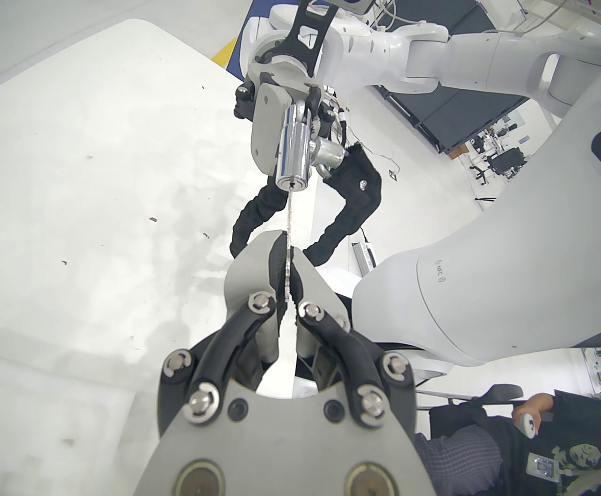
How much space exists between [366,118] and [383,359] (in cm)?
341.6

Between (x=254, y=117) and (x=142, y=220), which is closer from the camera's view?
(x=254, y=117)

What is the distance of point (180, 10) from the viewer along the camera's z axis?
1.735 metres

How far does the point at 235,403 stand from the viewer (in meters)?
0.061

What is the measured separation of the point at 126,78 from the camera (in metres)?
0.417

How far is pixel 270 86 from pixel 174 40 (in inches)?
25.96

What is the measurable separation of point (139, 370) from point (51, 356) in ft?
0.296

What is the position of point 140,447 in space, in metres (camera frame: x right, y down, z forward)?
(-0.161, 0.215, 0.228)

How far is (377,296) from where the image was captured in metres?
0.448

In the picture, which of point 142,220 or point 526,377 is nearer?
point 142,220

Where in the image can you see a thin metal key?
(289, 214)

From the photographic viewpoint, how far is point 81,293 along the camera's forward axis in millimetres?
257

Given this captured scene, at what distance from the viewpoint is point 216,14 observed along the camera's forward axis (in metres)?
2.004

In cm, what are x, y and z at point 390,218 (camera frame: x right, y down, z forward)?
(96.7, -31.4, 209.1)

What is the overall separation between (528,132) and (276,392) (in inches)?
242.07

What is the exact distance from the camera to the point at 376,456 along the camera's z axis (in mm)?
49

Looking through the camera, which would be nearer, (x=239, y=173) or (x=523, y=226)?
(x=523, y=226)

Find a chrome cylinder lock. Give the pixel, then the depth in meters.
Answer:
(293,150), 0.120 meters

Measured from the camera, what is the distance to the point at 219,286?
354mm

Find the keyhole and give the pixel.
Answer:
(292, 184)
